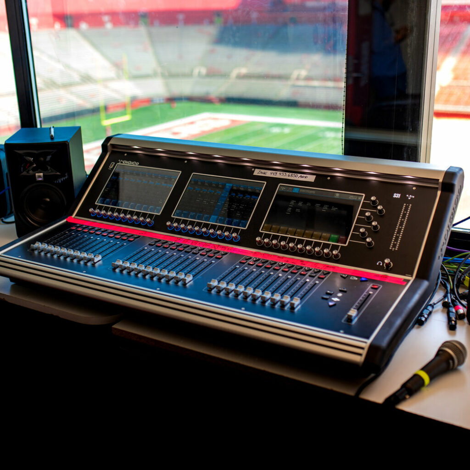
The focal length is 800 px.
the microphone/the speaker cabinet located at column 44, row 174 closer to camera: The microphone
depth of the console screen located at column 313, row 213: 6.3 ft
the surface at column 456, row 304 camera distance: 6.1 ft
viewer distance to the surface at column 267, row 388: 5.7 ft
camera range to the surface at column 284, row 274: 6.0 ft
